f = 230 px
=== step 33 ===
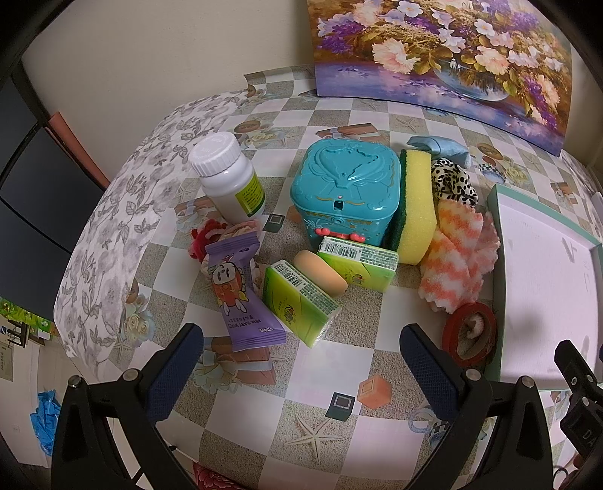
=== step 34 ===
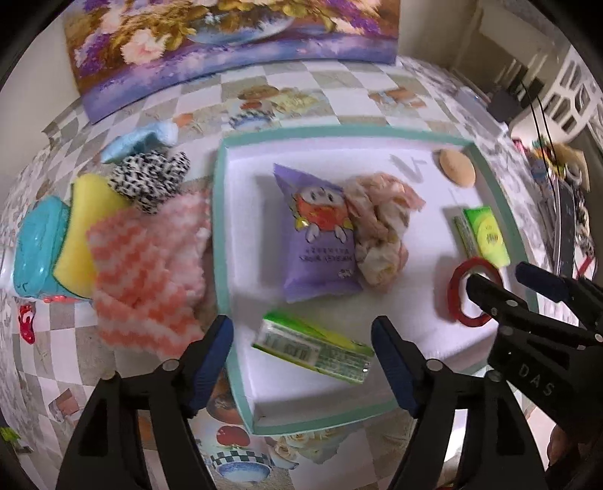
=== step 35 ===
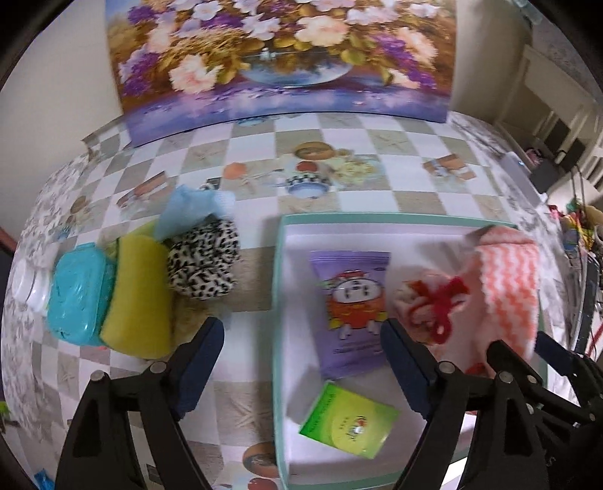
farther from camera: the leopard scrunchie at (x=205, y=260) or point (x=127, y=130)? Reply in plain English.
Of the pair the leopard scrunchie at (x=205, y=260) and point (x=127, y=130), the one farther out is point (x=127, y=130).
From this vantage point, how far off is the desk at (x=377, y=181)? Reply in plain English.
In camera coordinates, the desk at (x=377, y=181) has a depth of 0.251 m.
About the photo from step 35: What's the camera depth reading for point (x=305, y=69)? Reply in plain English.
From the lens, point (x=305, y=69) is about 0.259 m away.
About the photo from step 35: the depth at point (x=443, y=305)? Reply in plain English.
Judging by eye, point (x=443, y=305) is 0.137 m from the camera.
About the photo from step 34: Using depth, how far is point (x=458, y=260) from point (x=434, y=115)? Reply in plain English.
Going straight from point (x=458, y=260) to point (x=434, y=115) covers 0.230 m.
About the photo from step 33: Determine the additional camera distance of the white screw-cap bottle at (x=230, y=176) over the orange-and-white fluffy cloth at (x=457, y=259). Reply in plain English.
The white screw-cap bottle at (x=230, y=176) is more remote from the camera than the orange-and-white fluffy cloth at (x=457, y=259) by 0.052 m.
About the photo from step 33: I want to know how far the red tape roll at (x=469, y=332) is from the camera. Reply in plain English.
The red tape roll at (x=469, y=332) sits 0.158 m from the camera.
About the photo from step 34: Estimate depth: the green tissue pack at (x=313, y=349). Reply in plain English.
Measured from the camera, the green tissue pack at (x=313, y=349) is 0.112 m away.
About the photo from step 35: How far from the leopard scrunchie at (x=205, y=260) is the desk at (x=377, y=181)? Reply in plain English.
The distance separating the desk at (x=377, y=181) and the leopard scrunchie at (x=205, y=260) is roughly 0.205 m.
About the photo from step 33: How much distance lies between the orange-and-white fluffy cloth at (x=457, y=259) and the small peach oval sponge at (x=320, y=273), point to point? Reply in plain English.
The actual distance between the orange-and-white fluffy cloth at (x=457, y=259) and the small peach oval sponge at (x=320, y=273) is close to 0.109 m.
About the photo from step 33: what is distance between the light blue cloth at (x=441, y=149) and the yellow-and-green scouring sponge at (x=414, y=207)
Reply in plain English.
distance from the light blue cloth at (x=441, y=149) to the yellow-and-green scouring sponge at (x=414, y=207) is roughly 0.093 m
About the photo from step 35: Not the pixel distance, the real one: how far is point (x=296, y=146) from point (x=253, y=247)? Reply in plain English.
The segment joining point (x=296, y=146) and point (x=253, y=247) has a length of 0.154 m.
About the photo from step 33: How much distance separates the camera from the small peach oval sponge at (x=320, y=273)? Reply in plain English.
The distance from the camera to the small peach oval sponge at (x=320, y=273) is 0.176 m.
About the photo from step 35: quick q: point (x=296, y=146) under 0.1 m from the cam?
No.
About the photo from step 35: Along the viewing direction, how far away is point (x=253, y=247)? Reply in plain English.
Looking through the camera, point (x=253, y=247) is about 0.219 m away.
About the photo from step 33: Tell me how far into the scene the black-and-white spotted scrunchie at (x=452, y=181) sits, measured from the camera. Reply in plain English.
The black-and-white spotted scrunchie at (x=452, y=181) appears at a camera distance of 0.181 m.
